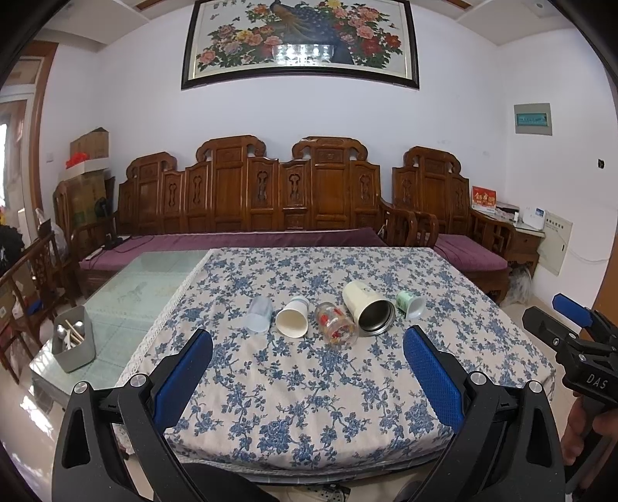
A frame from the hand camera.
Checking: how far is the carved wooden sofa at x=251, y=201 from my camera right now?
159.4 cm from the camera.
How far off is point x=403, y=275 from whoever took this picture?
Looks like 77.6 cm.
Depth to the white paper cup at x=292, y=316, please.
50.3 cm from the camera.
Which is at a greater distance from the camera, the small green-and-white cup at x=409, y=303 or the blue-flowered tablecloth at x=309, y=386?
The small green-and-white cup is the more distant one.
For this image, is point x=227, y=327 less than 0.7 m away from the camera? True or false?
true
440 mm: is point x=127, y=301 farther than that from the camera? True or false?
true
